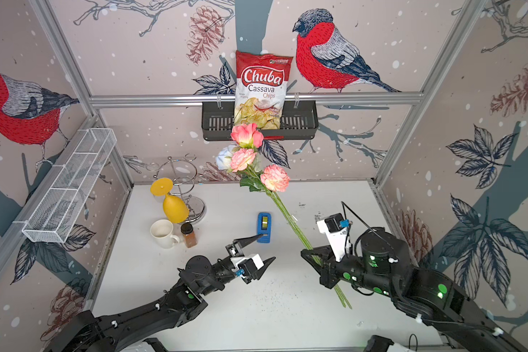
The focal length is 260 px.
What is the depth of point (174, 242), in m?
0.990
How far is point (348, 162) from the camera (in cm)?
120.2
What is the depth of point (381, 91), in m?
0.953
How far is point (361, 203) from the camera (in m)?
1.160
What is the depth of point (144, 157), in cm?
117.0
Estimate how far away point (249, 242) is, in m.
0.660
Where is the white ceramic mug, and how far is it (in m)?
(161, 229), 0.989 m
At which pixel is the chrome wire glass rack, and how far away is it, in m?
(182, 172), 1.234 m
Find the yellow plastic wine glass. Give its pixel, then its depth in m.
(175, 209), 0.921 m
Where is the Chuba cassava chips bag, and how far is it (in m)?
(260, 92), 0.857 m
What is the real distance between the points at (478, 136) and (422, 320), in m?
0.606
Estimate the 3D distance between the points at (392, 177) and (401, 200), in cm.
12.5
